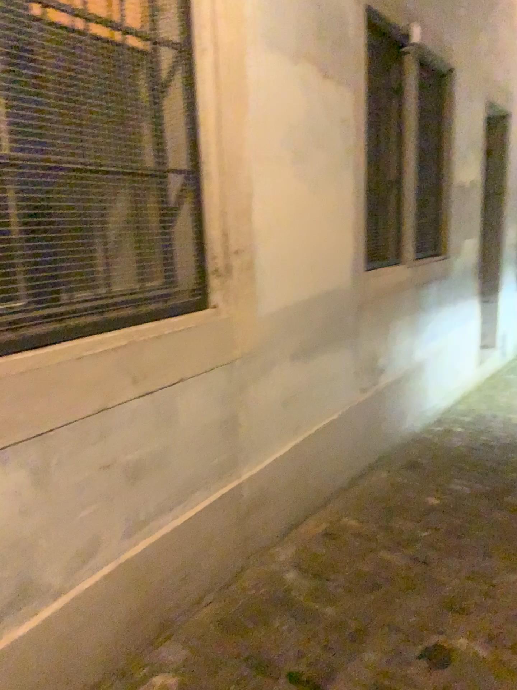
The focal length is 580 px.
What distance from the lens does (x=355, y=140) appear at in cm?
285

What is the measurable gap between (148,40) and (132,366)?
99 cm

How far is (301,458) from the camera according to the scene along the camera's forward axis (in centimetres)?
256

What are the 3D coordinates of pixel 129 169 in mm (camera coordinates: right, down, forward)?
(-369, -482, 1657)

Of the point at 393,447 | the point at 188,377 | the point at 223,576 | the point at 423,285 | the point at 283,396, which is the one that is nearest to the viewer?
the point at 188,377

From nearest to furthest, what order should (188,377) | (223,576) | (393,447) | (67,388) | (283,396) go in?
1. (67,388)
2. (188,377)
3. (223,576)
4. (283,396)
5. (393,447)

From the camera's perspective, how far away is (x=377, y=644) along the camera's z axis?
1762 mm

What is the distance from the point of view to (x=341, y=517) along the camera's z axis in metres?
2.60

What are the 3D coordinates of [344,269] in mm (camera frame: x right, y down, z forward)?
(433, -337, 2855)

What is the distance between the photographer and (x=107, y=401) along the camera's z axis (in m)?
1.52

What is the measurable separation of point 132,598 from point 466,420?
3.23 m

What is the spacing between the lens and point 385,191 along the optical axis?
348cm

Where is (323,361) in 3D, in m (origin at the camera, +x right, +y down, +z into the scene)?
(0.31, 0.11, 2.69)

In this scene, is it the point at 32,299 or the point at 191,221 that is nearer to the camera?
the point at 32,299

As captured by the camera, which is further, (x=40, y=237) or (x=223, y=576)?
(x=223, y=576)

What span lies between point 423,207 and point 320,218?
191cm

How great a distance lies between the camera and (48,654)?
4.53ft

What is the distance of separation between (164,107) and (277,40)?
615 millimetres

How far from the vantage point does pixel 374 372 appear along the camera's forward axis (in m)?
3.30

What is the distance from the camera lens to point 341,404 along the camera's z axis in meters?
2.91

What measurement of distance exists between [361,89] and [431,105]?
1.46m

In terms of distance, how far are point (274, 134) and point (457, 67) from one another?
287 centimetres

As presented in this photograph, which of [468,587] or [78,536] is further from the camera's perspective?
[468,587]
